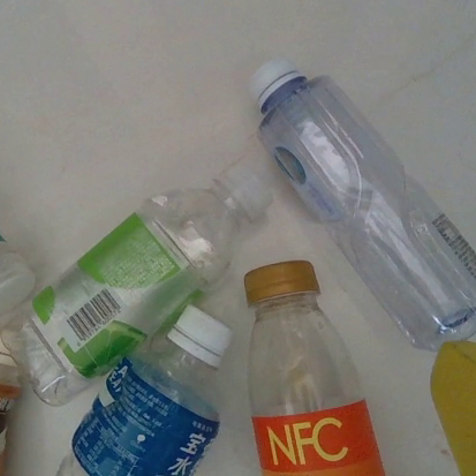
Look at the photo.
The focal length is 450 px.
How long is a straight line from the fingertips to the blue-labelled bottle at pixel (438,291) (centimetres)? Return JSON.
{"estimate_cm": 17.1}
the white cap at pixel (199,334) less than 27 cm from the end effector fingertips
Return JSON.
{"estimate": true}
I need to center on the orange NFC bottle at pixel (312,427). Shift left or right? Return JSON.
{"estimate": "right"}
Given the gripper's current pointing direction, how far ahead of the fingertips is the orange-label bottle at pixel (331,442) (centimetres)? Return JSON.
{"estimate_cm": 6.2}
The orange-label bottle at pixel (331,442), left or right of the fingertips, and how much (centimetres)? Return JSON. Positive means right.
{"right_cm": 5.6}
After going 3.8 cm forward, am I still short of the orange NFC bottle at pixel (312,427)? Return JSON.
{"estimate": true}
